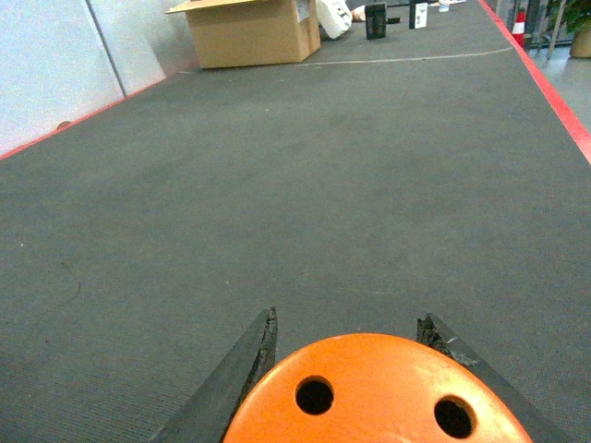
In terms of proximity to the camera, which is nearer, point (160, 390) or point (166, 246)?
point (160, 390)

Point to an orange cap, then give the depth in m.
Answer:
[374,392], 0.062 m

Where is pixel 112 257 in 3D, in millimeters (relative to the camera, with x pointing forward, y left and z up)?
(517, 267, -40)

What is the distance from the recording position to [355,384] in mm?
64

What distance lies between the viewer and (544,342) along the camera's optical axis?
1.050ft

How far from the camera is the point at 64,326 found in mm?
418

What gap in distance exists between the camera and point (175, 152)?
0.822 meters

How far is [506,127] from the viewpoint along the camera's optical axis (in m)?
0.706

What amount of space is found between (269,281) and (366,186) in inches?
9.71

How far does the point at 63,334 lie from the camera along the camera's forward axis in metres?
0.407

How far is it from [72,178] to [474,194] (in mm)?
780

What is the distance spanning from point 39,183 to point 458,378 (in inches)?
36.60

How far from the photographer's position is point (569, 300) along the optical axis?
0.354 m

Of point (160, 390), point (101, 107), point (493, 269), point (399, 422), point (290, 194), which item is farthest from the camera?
point (101, 107)

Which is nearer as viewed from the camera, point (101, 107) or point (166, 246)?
point (166, 246)

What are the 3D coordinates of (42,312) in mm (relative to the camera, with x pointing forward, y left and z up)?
(443, 312, -101)

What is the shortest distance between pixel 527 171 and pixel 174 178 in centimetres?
60.9

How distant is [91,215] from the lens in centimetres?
62.8
